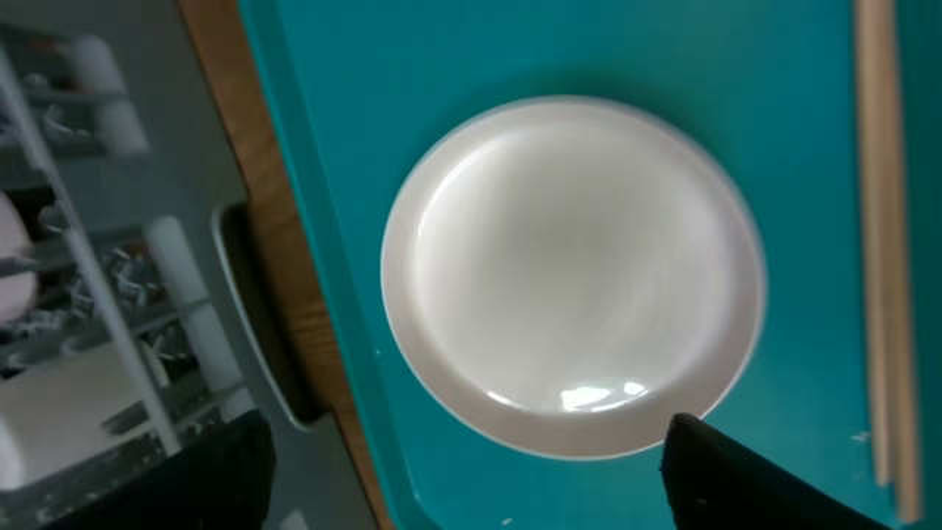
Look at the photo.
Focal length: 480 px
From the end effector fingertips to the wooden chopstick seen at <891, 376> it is 23.1 cm.
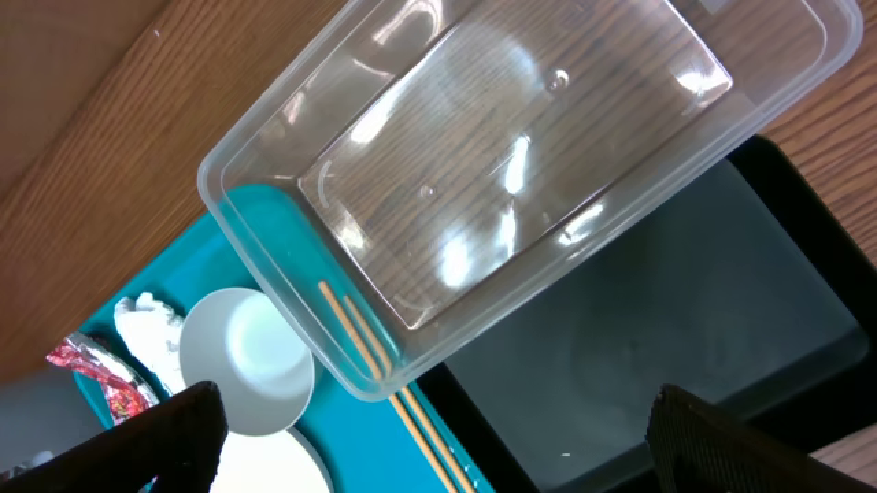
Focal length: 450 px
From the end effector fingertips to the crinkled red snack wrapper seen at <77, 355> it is 44.2 cm.
